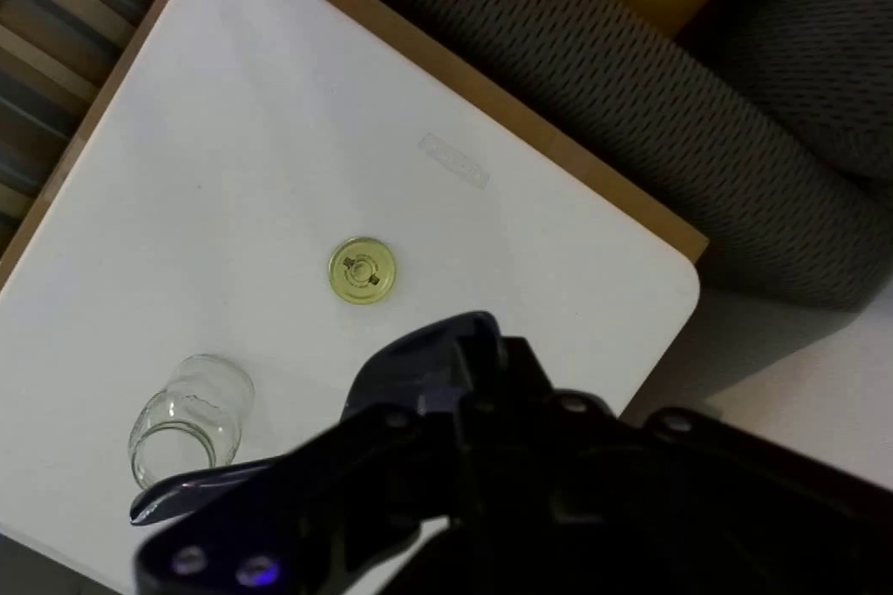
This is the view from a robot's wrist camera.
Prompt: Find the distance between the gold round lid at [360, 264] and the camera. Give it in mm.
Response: 618 millimeters

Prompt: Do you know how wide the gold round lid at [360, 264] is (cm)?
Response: 6.6 centimeters

